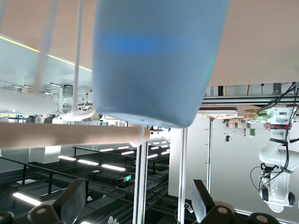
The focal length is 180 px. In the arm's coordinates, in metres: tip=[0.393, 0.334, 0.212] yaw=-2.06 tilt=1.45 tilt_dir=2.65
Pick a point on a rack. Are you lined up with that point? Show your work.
Rack: pixel (70, 133)
Going straight down, the gripper lands at: (142, 125)
Offset right in the image ≈ -0.045 m
Offset up in the image ≈ 0.045 m (as if seen from straight overhead; perspective puts the point's pixel below the landing spot)
Image right, in the arm's axes = (cos(yaw), sin(yaw)) = (cos(-2.06), sin(-2.06)) = (-0.470, -0.883)
Image up, in the arm's axes = (-sin(yaw), cos(yaw)) = (0.883, -0.470)
Move = offset right × image right + offset up × image up = -0.045 × (-0.470, -0.883) + 0.045 × (0.883, -0.470) = (0.061, 0.019) m
Goal = tip + move = (0.393, 0.334) + (0.061, 0.019) = (0.454, 0.353) m
Length of the move = √(0.061² + 0.019²) = 0.064 m
Lined up (within 0.02 m)? 0.064 ≥ 0.02, so no
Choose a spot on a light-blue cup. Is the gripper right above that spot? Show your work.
Light-blue cup: pixel (156, 60)
Going straight down, the gripper lands at: (142, 125)
Offset right in the image ≈ 0.010 m
Offset up in the image ≈ 0.071 m
Image right, in the arm's axes = (cos(yaw), sin(yaw)) = (cos(-2.06), sin(-2.06)) = (-0.470, -0.883)
Image up, in the arm's axes = (-sin(yaw), cos(yaw)) = (0.883, -0.470)
Move = offset right × image right + offset up × image up = 0.010 × (-0.470, -0.883) + 0.071 × (0.883, -0.470) = (0.058, -0.042) m
Goal = tip + move = (0.393, 0.334) + (0.058, -0.042) = (0.451, 0.292) m
Length of the move = √(0.058² + (-0.042)²) = 0.072 m
Lined up (within 0.02 m)? 0.072 ≥ 0.02, so no
